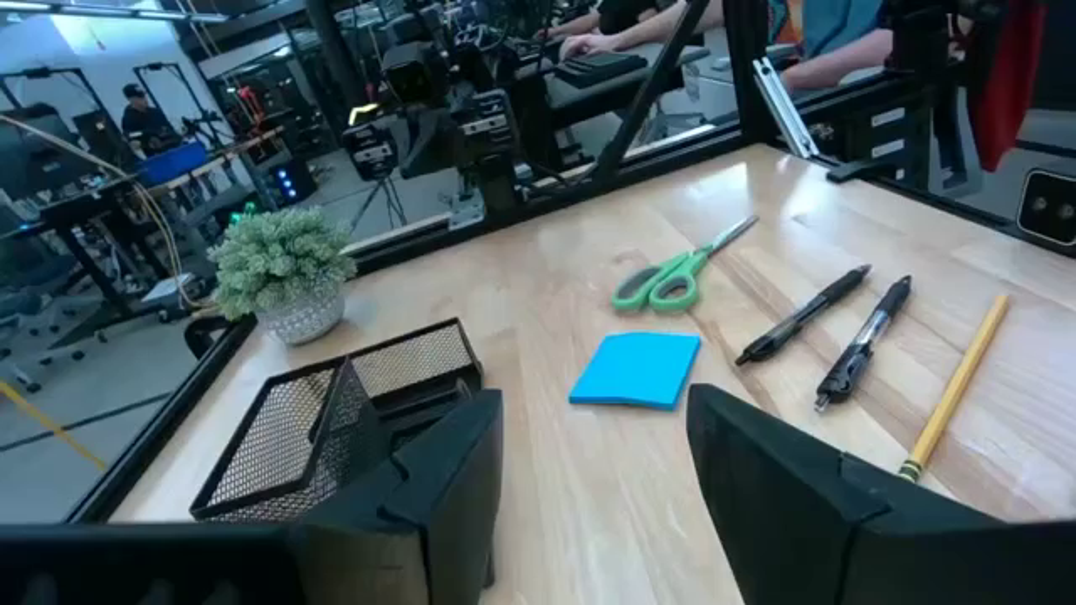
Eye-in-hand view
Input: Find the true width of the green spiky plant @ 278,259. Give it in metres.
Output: 0.130 m
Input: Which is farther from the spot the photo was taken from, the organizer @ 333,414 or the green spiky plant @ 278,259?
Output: the green spiky plant
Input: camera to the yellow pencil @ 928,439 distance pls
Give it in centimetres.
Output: 26.2 cm
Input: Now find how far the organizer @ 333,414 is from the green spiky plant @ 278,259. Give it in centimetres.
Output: 34.4 cm
